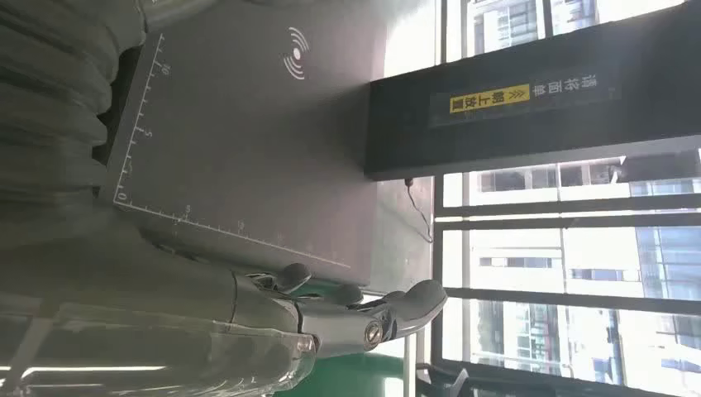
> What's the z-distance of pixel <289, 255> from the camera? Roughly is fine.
368mm
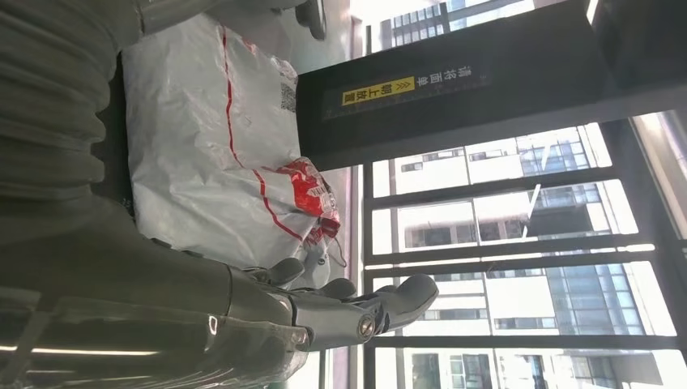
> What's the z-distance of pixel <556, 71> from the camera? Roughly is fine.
367mm
